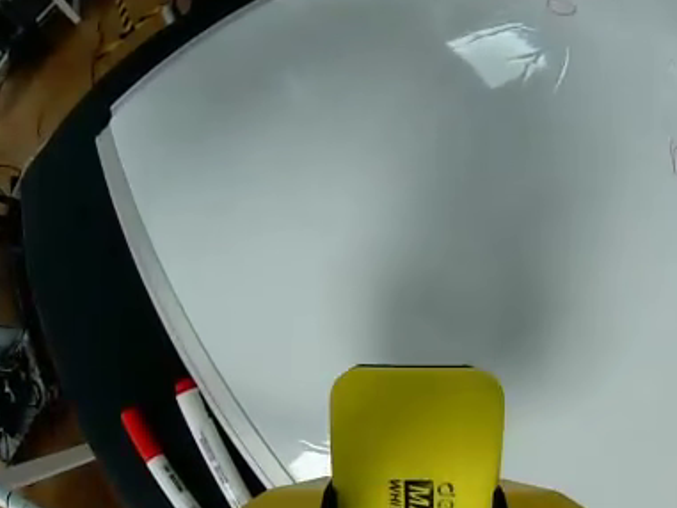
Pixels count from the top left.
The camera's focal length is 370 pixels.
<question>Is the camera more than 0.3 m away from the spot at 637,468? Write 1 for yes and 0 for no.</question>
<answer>0</answer>
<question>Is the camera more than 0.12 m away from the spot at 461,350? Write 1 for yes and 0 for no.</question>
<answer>1</answer>
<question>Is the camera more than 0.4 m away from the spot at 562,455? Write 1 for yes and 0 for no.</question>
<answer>0</answer>
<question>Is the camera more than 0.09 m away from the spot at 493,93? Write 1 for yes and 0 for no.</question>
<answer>1</answer>
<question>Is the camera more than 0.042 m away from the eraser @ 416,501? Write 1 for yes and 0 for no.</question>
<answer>1</answer>
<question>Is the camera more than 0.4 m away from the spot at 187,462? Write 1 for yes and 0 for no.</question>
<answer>0</answer>
